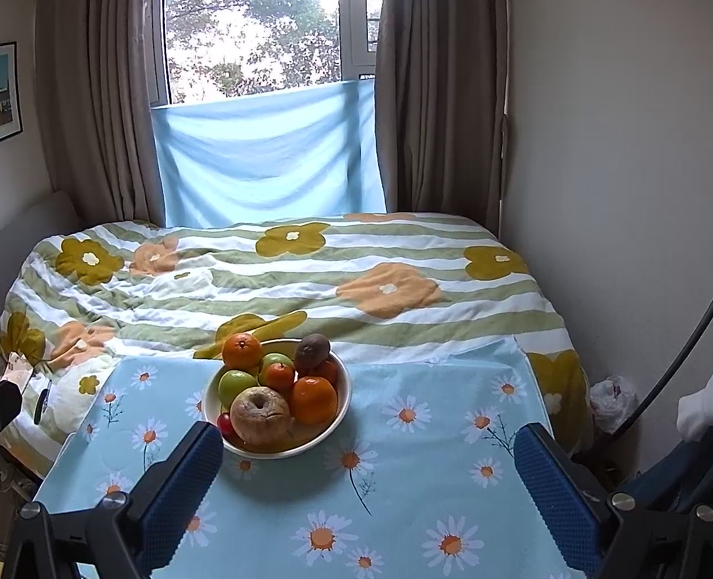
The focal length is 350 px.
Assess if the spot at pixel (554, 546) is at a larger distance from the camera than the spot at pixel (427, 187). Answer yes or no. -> No.
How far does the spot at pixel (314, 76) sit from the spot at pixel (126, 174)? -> Approx. 1.00 m.
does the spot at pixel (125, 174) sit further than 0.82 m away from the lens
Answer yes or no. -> Yes.
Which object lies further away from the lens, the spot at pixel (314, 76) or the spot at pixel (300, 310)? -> The spot at pixel (314, 76).
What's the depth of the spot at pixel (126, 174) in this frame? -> Approx. 1.35 m.
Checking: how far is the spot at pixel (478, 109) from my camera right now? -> Approx. 1.31 m.
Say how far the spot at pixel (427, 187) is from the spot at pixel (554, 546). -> Approx. 1.48 m.
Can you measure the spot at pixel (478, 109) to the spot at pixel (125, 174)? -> Approx. 1.64 m.
